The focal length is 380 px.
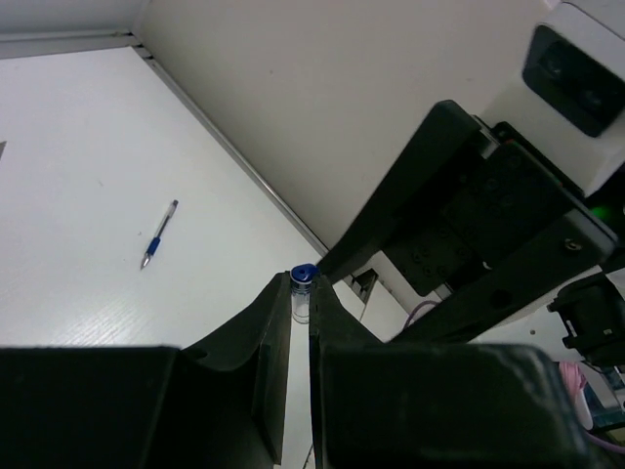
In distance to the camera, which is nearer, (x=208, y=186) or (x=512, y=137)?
(x=512, y=137)

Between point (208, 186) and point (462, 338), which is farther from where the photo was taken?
point (208, 186)

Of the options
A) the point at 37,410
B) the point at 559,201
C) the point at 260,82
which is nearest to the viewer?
the point at 37,410

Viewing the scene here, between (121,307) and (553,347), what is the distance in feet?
1.778

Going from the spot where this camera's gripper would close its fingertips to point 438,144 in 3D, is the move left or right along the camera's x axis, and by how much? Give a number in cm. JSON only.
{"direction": "right", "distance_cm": 6.1}

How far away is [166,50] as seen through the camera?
80.7 centimetres

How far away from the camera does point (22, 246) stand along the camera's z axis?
16.85 inches

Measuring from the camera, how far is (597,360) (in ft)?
1.479

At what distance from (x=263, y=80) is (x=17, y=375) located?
80.9 cm

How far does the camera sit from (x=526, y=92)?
0.161 meters

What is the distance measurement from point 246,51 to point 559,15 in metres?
0.722

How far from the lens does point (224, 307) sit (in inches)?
22.65

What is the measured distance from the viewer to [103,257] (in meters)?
0.485

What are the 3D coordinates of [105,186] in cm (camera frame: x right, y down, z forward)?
(-29.8, -6.9, 53.9)

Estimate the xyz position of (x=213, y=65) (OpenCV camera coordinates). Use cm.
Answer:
(-21.3, -35.0, 79.0)

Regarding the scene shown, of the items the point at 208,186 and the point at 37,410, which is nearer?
the point at 37,410

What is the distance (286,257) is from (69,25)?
556 mm

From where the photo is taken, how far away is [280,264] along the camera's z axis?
711 mm

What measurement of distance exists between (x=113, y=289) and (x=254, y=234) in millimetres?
273

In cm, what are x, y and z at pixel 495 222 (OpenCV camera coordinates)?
(8.2, -0.6, 17.4)

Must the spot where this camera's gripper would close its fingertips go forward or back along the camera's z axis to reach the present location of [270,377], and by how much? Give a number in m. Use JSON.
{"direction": "back", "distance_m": 0.073}

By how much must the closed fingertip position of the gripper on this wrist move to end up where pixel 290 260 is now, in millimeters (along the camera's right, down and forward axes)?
(-42, 30, 584)

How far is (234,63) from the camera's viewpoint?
0.771 meters

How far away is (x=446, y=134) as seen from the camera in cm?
16.7

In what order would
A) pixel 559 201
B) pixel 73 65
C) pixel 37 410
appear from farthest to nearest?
pixel 73 65
pixel 559 201
pixel 37 410

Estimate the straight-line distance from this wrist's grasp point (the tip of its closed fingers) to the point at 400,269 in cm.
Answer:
9.3

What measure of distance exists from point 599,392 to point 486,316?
2.668 ft
